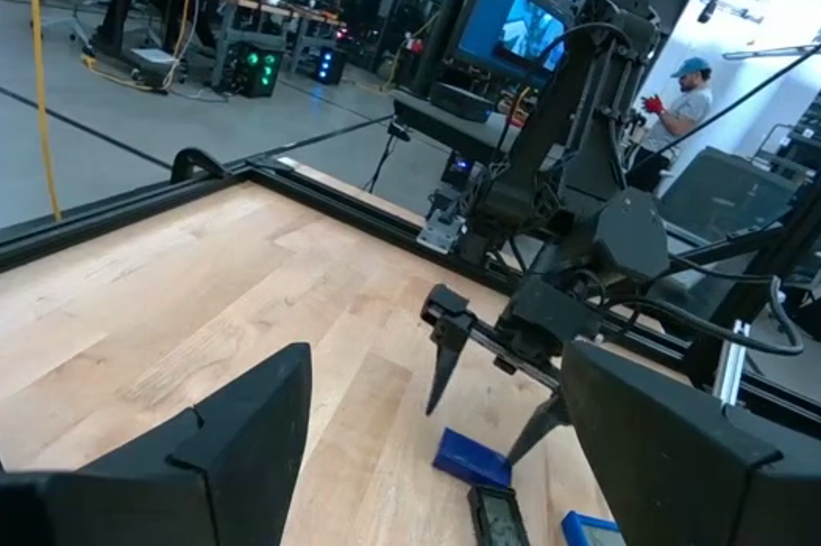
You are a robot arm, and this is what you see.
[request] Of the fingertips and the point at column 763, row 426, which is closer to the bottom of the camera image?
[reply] The point at column 763, row 426 is nearer the bottom of the camera image than the fingertips.
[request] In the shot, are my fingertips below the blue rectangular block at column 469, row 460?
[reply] No.
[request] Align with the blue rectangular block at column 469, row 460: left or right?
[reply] Right, no doubt.
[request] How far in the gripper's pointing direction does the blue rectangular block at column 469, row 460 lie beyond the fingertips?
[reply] Close to 226 mm.
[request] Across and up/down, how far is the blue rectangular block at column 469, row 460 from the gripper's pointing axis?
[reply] The gripper should go 53 mm right and 222 mm down.
